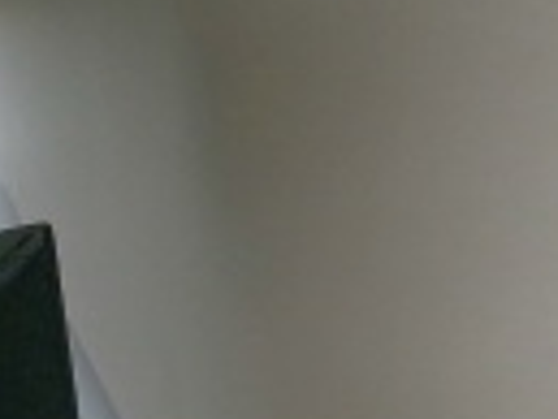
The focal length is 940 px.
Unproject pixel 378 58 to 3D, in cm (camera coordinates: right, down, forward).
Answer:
(0.9, -1.3, 8.2)

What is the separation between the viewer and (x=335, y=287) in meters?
0.095

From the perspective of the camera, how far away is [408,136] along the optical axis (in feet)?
0.278

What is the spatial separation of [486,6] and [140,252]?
5.7 cm

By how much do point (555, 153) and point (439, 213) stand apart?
0.49 inches

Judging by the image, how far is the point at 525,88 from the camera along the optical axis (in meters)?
0.083

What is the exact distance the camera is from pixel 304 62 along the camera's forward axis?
8.5 centimetres

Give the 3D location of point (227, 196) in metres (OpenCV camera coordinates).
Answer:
(-0.005, -0.001, 0.098)

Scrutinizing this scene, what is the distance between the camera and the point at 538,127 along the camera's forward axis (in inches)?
3.35

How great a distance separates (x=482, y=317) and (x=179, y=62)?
0.132 feet

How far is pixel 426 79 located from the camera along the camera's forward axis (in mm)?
82

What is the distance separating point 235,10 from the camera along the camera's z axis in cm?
8.7

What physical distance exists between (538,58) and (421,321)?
1.16 inches

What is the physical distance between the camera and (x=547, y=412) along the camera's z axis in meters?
0.106

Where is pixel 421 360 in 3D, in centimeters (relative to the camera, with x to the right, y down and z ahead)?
(1.5, 1.6, 9.8)

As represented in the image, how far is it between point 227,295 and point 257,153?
0.80 inches

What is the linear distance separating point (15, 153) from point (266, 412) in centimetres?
15.0

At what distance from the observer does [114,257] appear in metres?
0.146
